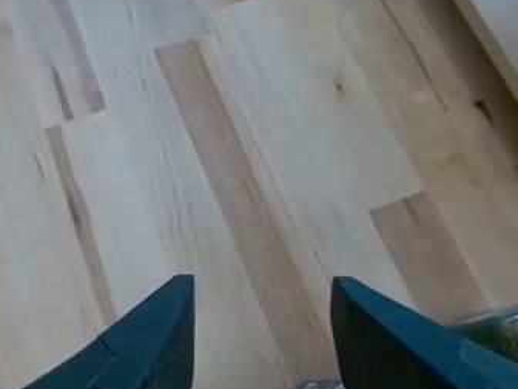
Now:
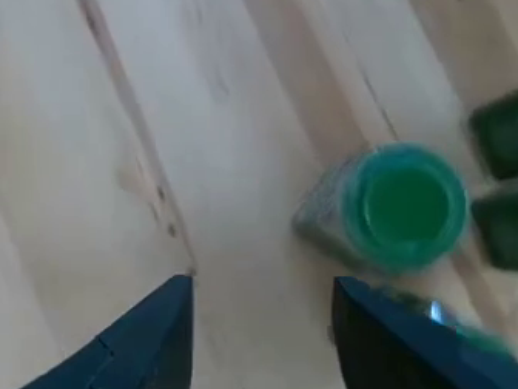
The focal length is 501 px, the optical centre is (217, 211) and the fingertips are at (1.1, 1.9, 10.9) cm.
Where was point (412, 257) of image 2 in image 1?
out of view
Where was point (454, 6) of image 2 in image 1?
[412, 229]
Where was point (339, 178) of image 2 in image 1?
out of view
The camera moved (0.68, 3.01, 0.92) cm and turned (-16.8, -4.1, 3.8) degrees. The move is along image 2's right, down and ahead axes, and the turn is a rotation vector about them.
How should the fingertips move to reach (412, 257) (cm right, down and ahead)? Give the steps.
Same point in image 1: out of view, so can't triangulate
Depth ≈ 17.0 cm
Right of the camera = (x − centre x) × depth ÷ focal length = (412 − 217) × 17.0 ÷ 501 = 6.6 cm
Down from the camera = (y − centre y) × depth ÷ focal length = (257 − 211) × 17.0 ÷ 501 = 1.6 cm
From the fingertips = (right, down, depth) − fingertips = (6.6, 1.6, 17.0) − (1.1, 1.9, 10.9) = (5.5, -0.3, 6.1) cm
Between the fingers? no
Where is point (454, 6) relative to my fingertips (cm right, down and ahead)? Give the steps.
Same point in image 1: (412, 229)
Lens distortion: small
With the camera's turn undone = (412, 229) rotated by (16.8, 4.1, -3.8) degrees = (459, 62)
Disparity in y = 62 − 6 = 56 px
Pixels from centre = 62 − 211 = -149 px
Depth = (focal length × move down − pixels from centre × move ahead) ÷ disparity = (501 × 3.01 − (-149) × 0.92) ÷ 56 = (1508.01 − (-137.08)) ÷ 56 = 1645.09 ÷ 56 = 29.4 cm
Right of the camera = (x − centre x) × depth ÷ focal length = (454 − 217) × 29.4 ÷ 501 = 13.9 cm
Down from the camera = (y − centre y) × depth ÷ focal length = (6 − 211) × 29.4 ÷ 501 = -12.0 cm
From the fingertips = (right, down, depth) − fingertips = (13.9, -12.0, 29.4) − (1.1, 1.9, 10.9) = (12.8, -13.9, 18.5) cm
Between the fingers? no
